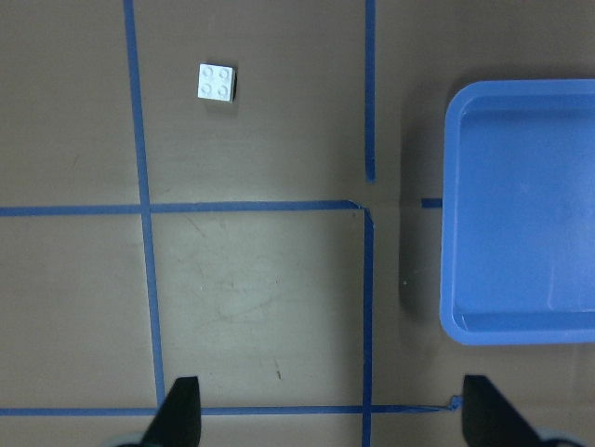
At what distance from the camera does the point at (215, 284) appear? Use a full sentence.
The range from the camera to the point at (215, 284) is 48.0 centimetres.
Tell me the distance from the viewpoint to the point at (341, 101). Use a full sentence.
The z-distance from the camera to the point at (341, 101) is 44.4 centimetres.
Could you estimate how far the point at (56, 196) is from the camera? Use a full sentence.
The camera sees the point at (56, 196) at a depth of 46.3 centimetres.
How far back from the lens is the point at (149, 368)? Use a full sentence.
From the lens, the point at (149, 368) is about 49.8 centimetres away.
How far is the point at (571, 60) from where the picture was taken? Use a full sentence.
The image puts the point at (571, 60) at a depth of 43.4 centimetres.
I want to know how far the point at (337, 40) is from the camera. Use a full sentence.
The distance from the camera to the point at (337, 40) is 43.3 centimetres.
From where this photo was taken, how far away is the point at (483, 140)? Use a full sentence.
The range from the camera to the point at (483, 140) is 44.8 centimetres.
